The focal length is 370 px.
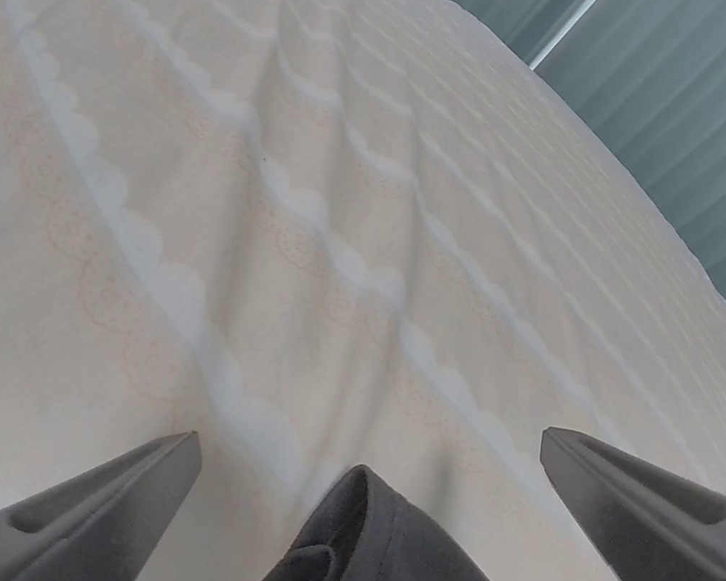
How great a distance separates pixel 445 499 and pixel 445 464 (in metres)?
0.014

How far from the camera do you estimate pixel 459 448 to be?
0.474 feet

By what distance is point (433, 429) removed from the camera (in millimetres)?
143

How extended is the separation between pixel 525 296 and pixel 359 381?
0.469ft

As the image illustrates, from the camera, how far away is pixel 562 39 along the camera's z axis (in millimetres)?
1049

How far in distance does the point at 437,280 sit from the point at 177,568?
16.1 centimetres

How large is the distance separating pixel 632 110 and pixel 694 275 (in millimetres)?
701

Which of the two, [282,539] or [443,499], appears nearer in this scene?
[282,539]

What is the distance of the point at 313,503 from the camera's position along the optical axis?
4.19 inches

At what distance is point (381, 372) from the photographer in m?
0.143

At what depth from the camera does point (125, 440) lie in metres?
0.089

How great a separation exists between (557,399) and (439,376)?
88 millimetres

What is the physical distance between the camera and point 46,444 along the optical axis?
7.7 centimetres

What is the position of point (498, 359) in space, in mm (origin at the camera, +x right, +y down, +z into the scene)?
(69, 36, 184)

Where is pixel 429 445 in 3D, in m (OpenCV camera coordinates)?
(0.025, 0.060, 0.139)

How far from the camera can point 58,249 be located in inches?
3.99

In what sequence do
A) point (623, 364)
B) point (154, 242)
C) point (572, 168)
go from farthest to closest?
point (572, 168) → point (623, 364) → point (154, 242)

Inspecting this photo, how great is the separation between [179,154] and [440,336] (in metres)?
0.143

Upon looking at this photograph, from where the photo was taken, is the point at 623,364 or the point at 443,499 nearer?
the point at 443,499

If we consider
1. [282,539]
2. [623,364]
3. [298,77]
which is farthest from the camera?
[623,364]

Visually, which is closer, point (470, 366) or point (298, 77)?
point (470, 366)

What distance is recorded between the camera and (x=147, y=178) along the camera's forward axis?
0.132 metres

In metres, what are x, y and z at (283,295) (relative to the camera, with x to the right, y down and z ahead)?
(-0.030, 0.002, 0.139)
